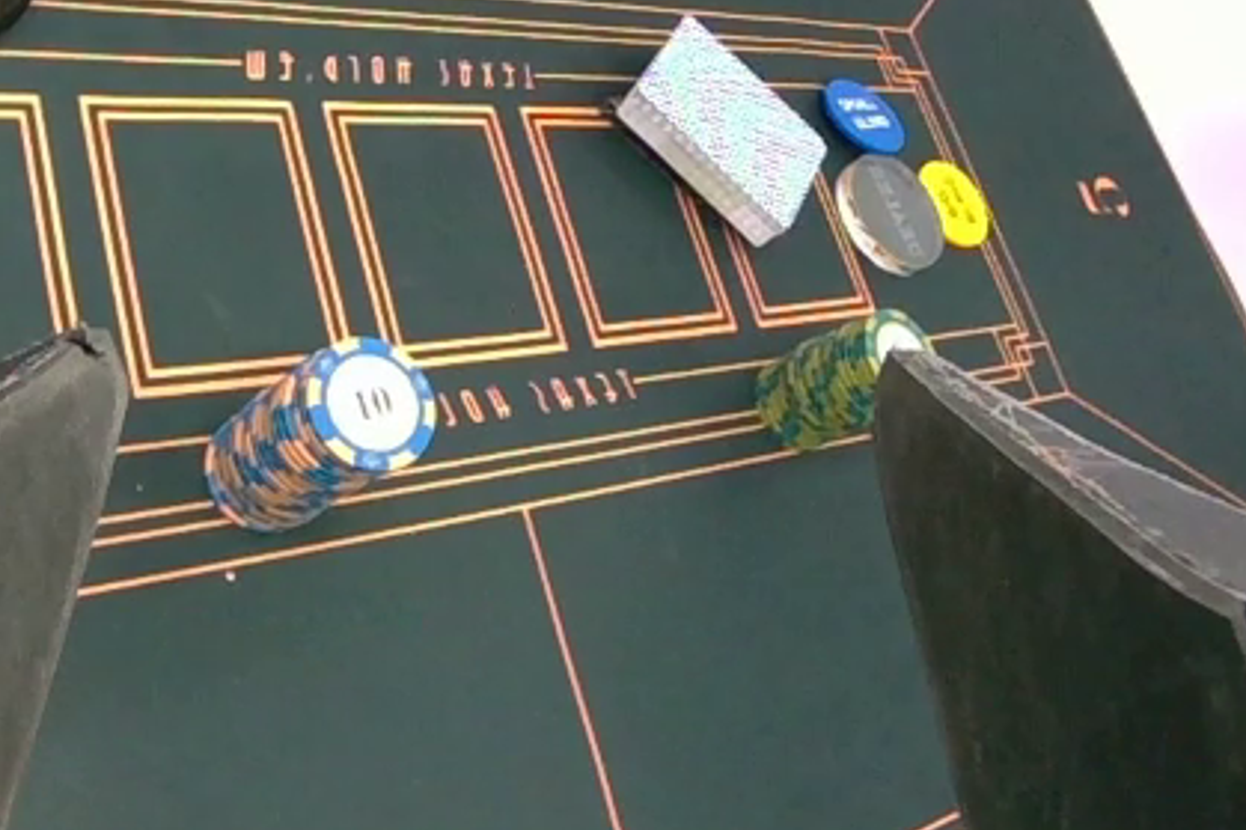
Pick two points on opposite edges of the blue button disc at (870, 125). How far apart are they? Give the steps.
Actual size ≈ 4.8 cm
Edges: (828, 84), (896, 151)
Apparent size = √((896 − 828)² + (151 − 84)²) = 95 px
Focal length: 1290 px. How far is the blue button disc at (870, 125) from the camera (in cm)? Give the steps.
Depth = focal length × actual size ÷ apparent size = 1290 × 4.8 ÷ 95 = 65.2 cm
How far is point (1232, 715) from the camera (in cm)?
7.4
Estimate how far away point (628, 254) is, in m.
0.537
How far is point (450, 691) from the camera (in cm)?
41.1
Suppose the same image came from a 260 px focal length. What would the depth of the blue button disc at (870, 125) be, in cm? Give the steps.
Depth = focal length × actual size ÷ apparent size = 260 × 4.8 ÷ 95 = 13.1 cm
